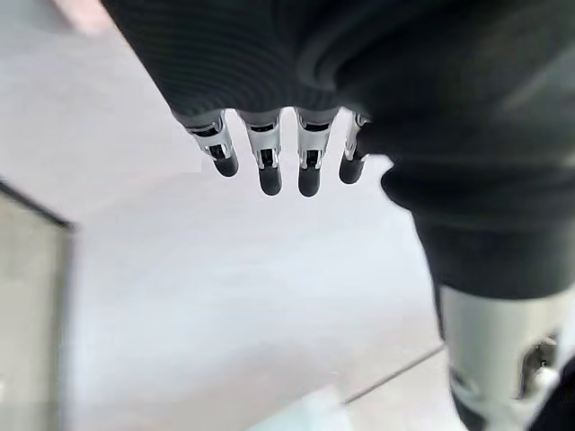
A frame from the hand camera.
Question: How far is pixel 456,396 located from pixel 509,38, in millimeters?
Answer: Around 155 millimeters, point to point.

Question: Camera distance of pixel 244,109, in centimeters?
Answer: Roughly 7.8 centimeters.

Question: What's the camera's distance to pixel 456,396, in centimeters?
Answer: 13.7 centimeters.

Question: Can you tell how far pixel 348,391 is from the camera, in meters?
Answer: It's about 0.660 meters away.

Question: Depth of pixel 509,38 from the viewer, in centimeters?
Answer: Approximately 3.9 centimeters.

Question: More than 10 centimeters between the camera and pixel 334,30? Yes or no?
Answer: no

